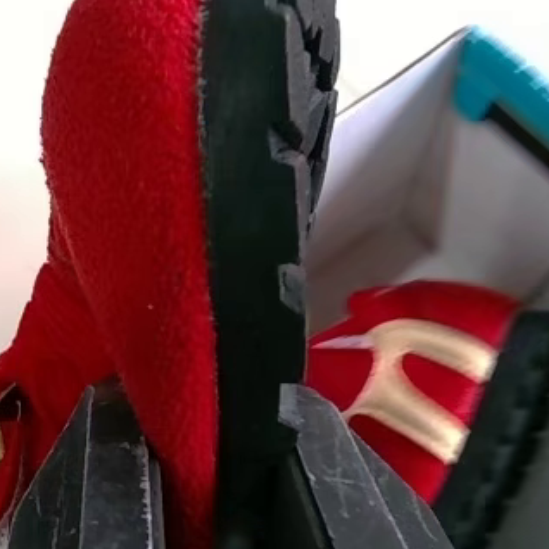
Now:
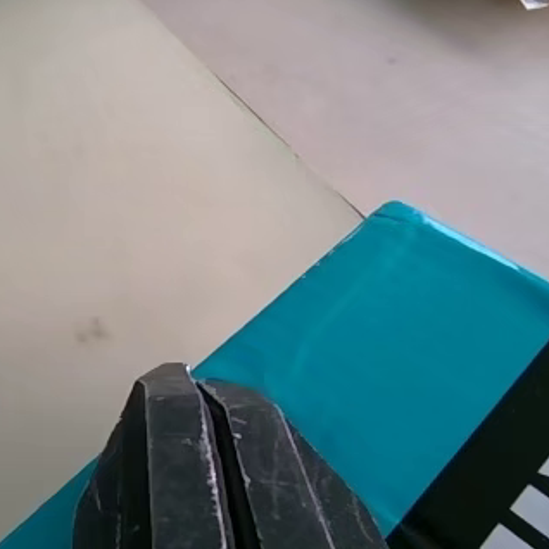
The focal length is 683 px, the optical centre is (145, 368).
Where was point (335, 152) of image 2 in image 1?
hidden
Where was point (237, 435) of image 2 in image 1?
on the gripper
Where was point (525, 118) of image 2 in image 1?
out of view
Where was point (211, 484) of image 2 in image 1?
on the gripper
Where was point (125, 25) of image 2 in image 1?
out of view
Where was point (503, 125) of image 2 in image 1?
out of view
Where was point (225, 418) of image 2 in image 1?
on the gripper
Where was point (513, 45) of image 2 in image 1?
out of view
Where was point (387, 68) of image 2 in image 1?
out of view
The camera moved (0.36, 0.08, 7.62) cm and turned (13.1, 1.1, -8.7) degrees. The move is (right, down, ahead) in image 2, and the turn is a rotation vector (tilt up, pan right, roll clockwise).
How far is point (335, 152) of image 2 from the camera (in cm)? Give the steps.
Same point in image 1: hidden, so can't triangulate
Depth ≈ 27.0 cm
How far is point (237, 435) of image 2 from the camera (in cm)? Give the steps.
Same point in image 1: it moves with the camera, so can't triangulate
Depth ≈ 7.4 cm
